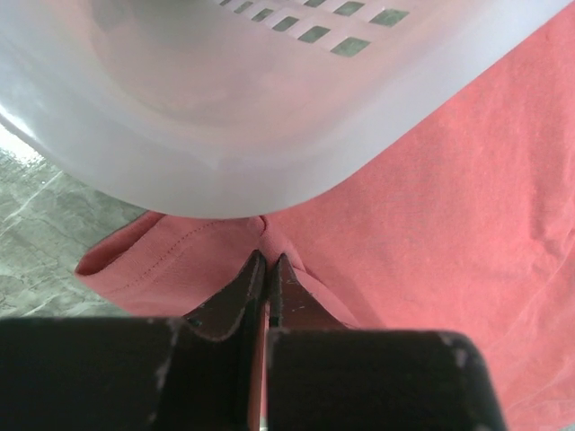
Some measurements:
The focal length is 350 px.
Input: Camera-wise, the surface at (233, 414) or the surface at (163, 40), which is closer?
Output: Weighing the surface at (233, 414) against the surface at (163, 40) for camera distance, the nearer is the surface at (233, 414).
Input: How far away does the surface at (555, 83) sit from the point where this was shot? Report lengths in inches. Round it.
Output: The surface at (555, 83) has a depth from the camera of 9in.
Input: Tell me the distance from the viewpoint to the surface at (127, 219). Report lengths in inches. Round it.
Output: The camera is separated from the surface at (127, 219) by 6in.
Input: 4in — is the surface at (344, 107) closer than that to the camera?
Output: yes
Input: What's the distance from my viewpoint to the surface at (214, 233)? Report lengths in inches. Round it.
Output: The depth of the surface at (214, 233) is 7in.
